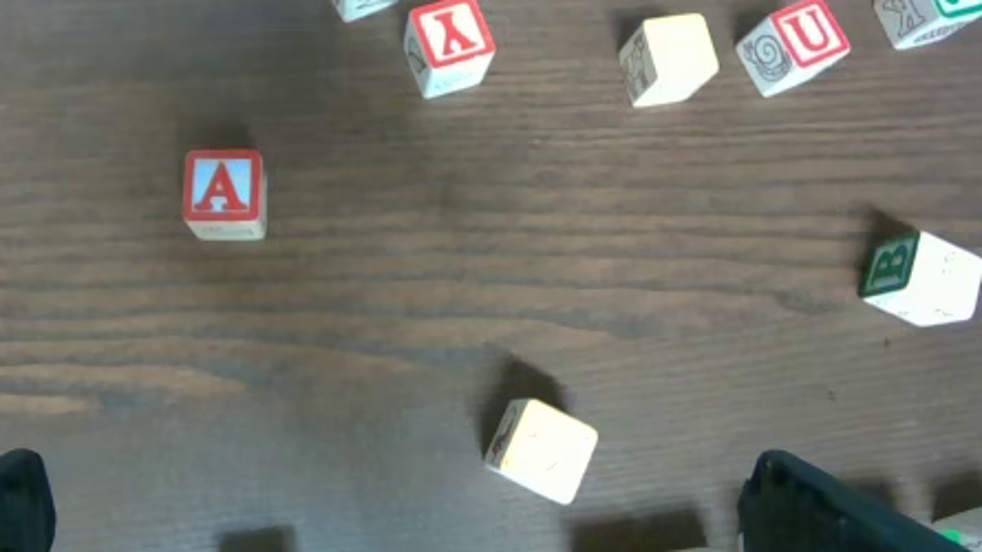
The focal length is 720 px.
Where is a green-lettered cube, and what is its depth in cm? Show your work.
Location: (923, 274)
Opposite edges: (907, 319), (941, 242)
Size in pixels = sqrt((941 - 907)^2 + (319 - 242)^2) = 84 px
True size: about 3.6 cm
Depth = focal length * true size / size in pixels = 720 * 3.6 / 84 = 30.9 cm
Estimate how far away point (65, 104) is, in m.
0.320
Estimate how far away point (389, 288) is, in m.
0.312
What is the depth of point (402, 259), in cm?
31.6
